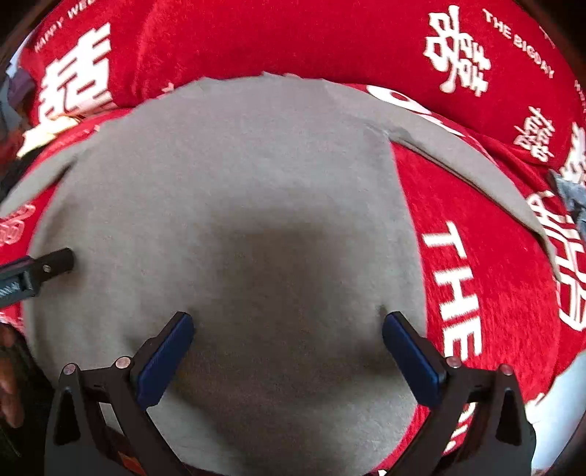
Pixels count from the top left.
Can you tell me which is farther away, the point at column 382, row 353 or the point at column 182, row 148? point at column 182, row 148
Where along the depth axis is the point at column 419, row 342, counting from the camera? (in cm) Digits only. 7.9
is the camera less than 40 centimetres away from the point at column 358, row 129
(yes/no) Yes.
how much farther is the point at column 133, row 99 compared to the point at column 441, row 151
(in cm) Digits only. 15.1
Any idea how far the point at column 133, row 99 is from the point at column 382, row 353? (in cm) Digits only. 62.0
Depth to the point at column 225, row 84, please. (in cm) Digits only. 31.1
